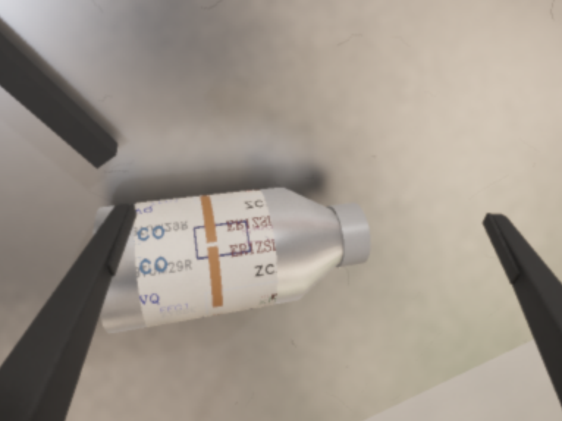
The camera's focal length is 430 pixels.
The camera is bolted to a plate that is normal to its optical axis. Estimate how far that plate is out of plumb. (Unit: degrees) 50 deg
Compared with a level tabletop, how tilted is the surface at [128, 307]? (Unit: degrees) 6 deg
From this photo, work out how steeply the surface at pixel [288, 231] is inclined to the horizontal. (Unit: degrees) 53 deg
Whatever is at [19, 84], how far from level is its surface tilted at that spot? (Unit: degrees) 0 deg
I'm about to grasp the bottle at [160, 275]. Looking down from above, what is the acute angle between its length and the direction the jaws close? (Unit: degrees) 1 deg
